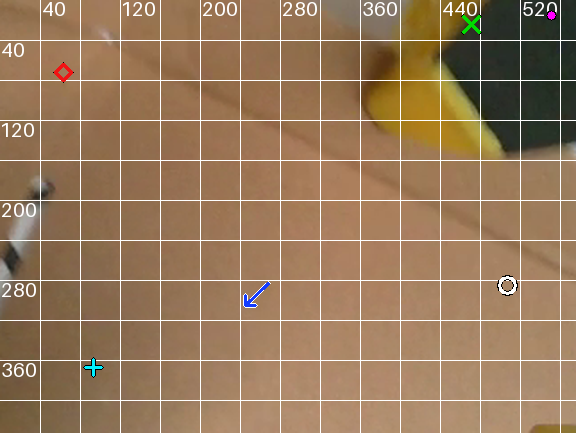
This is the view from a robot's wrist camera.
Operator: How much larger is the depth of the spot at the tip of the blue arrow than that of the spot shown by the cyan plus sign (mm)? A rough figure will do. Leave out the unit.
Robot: 26
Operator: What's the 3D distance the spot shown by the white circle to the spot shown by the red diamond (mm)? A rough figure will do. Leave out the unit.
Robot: 157
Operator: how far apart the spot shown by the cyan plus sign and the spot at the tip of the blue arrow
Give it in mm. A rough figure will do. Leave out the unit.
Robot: 45
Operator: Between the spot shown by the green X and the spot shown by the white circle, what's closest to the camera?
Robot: spot shown by the green X
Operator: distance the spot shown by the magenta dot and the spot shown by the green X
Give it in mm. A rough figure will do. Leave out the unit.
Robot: 18
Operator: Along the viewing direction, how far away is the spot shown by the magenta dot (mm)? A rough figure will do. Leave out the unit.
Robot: 166
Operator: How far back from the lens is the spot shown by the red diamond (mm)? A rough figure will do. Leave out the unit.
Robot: 189
